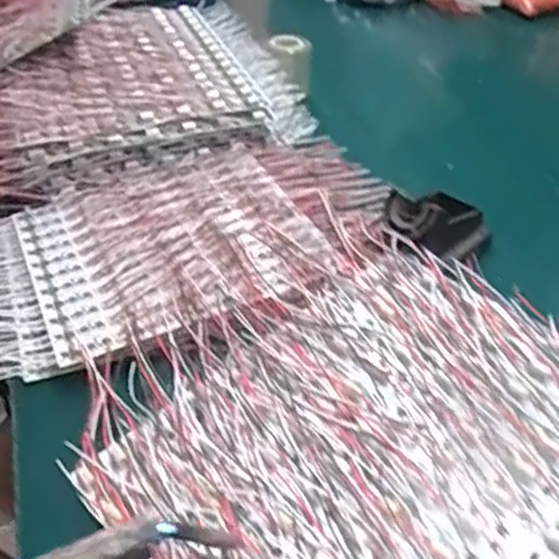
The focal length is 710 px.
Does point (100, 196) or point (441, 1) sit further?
point (441, 1)

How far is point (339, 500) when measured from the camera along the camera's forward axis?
1.311 feet

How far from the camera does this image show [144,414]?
1.518 feet

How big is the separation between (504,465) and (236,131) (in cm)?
38.2

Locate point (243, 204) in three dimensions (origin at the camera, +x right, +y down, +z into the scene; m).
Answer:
(-0.031, -0.065, 0.604)

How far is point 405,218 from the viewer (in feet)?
1.831

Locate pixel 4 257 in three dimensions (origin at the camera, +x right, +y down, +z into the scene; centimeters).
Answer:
(-22.4, -1.8, 56.6)

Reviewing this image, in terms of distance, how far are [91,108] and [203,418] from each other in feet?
1.063

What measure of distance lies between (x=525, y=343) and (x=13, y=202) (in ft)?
1.453

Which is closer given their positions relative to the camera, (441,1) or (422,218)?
(422,218)

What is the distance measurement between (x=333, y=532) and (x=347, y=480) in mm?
30

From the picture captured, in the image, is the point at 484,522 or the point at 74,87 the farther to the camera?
the point at 74,87

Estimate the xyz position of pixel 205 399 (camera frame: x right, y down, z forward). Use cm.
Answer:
(-4.8, 7.7, 46.8)

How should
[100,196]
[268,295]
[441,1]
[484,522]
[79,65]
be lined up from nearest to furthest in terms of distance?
1. [484,522]
2. [268,295]
3. [100,196]
4. [79,65]
5. [441,1]

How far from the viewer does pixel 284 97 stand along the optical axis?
2.241 feet

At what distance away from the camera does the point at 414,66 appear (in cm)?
107.2

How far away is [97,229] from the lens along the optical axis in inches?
23.15

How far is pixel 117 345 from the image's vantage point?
0.499 metres

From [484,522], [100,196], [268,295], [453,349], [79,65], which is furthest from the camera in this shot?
[79,65]

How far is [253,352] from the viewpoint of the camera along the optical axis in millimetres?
489

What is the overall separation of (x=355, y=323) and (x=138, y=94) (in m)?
0.321

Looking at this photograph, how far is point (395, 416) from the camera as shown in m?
0.436

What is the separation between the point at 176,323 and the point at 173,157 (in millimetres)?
198
